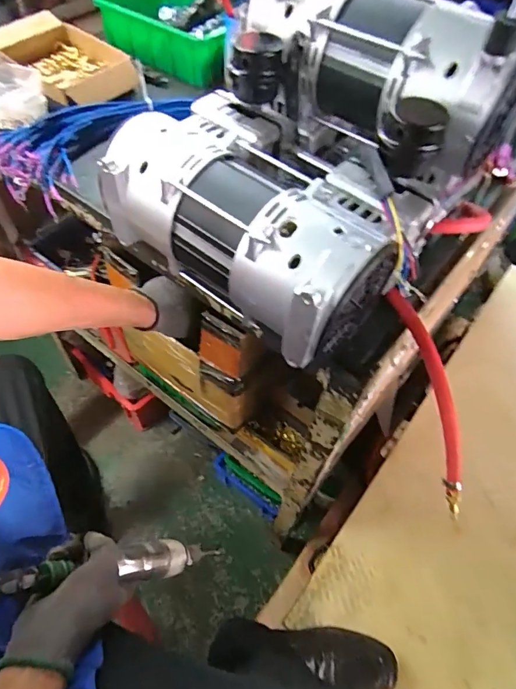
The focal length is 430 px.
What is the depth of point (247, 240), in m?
0.386
